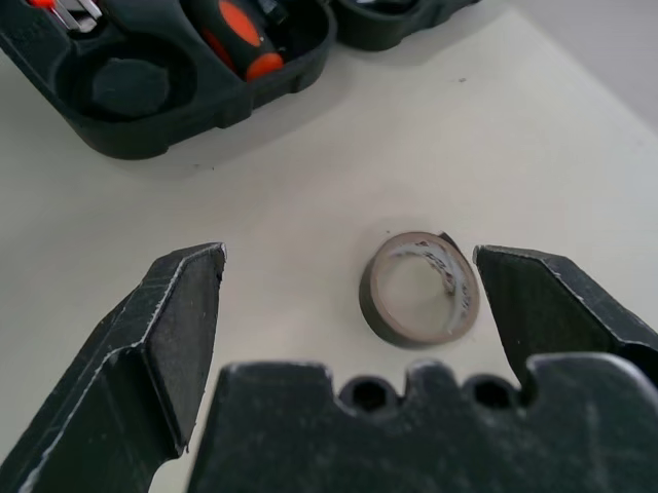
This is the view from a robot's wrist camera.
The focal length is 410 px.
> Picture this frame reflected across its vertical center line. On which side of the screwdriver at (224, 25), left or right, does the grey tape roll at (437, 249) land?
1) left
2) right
1
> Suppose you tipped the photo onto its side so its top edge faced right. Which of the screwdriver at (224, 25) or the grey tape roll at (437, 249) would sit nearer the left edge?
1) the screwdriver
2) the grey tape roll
2
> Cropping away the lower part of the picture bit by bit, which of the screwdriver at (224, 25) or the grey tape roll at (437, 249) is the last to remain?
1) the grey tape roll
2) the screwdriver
2
